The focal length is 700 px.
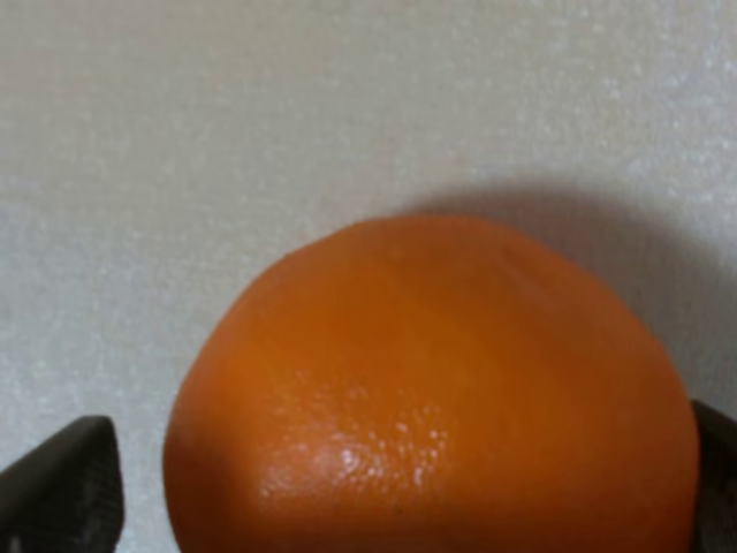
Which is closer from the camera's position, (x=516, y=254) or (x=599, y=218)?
(x=516, y=254)

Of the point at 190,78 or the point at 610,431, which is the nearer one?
the point at 610,431

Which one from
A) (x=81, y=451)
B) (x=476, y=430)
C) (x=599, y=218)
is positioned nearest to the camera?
(x=476, y=430)

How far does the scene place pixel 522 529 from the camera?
7.5 centimetres

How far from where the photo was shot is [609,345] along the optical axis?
82 mm

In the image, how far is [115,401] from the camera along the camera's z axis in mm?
151

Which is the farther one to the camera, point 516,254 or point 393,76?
point 393,76

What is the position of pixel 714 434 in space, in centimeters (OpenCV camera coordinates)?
(4.5, 2.0, 9.2)

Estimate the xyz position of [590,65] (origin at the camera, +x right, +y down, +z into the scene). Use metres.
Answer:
(0.034, -0.033, 0.110)

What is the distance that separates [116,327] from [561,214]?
0.294 feet

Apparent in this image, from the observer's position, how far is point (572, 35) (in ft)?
0.355

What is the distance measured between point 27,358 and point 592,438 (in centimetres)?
12.1

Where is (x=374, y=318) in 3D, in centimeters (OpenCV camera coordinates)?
(0.0, 0.5, 7.9)

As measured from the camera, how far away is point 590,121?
0.371 ft

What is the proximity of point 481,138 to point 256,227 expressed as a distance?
0.144 feet

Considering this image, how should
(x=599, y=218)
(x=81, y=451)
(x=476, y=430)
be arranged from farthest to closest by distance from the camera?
(x=599, y=218) > (x=81, y=451) > (x=476, y=430)

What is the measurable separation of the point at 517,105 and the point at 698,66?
0.027 metres

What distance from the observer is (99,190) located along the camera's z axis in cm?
13.1

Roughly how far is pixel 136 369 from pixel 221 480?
0.071m

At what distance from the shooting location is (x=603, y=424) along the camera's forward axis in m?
0.078

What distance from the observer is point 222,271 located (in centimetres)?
13.4

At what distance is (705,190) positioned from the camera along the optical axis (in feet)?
0.377

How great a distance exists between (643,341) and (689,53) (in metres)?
0.048
